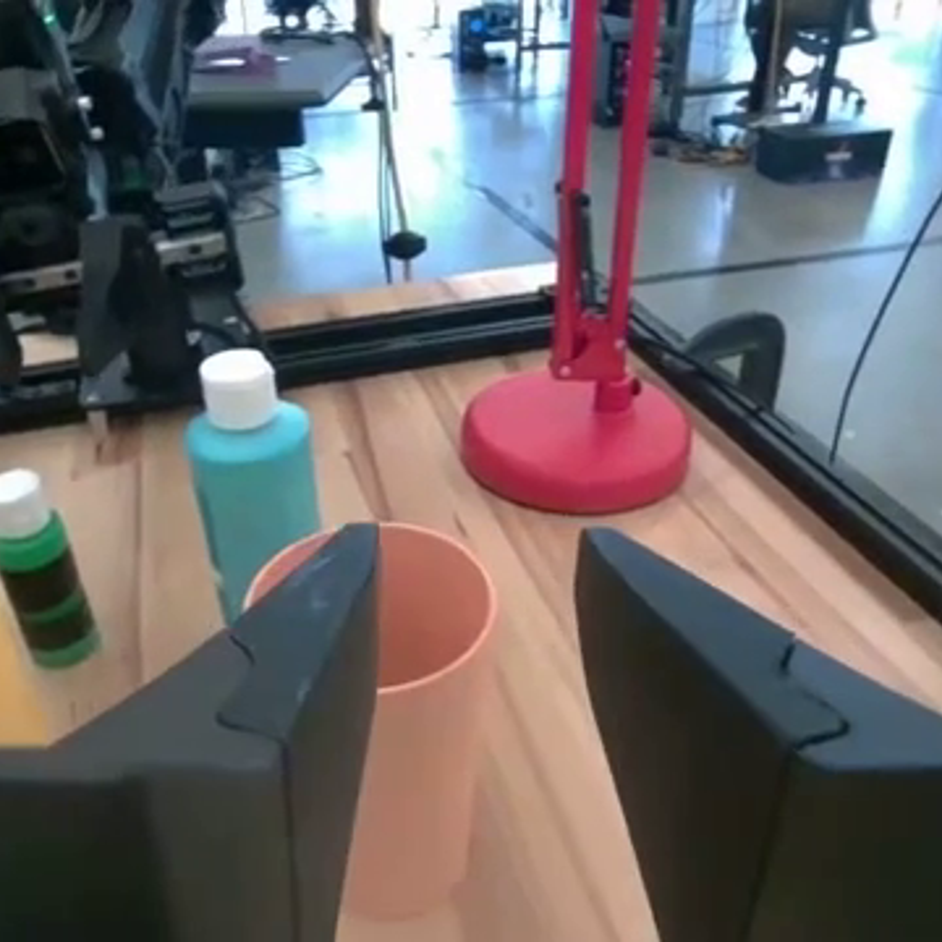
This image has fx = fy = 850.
Query: Seen from the wrist camera, should the robot steer its gripper right or left to retreat from the small blue paint bottle seen at (247, 435)?
a) left
b) right
Result: b) right
Query: To give the small blue paint bottle seen at (247, 435) more sideways clearance from the green paint bottle seen at (32, 553), which way should the small blue paint bottle seen at (247, 435) be slid in the image, right or left?
a) left
b) right
Result: b) right
Query: Should a rope on the green paint bottle seen at (32, 553) be pulled rightwards to centre it in the frame?
a) yes
b) no
Result: a) yes
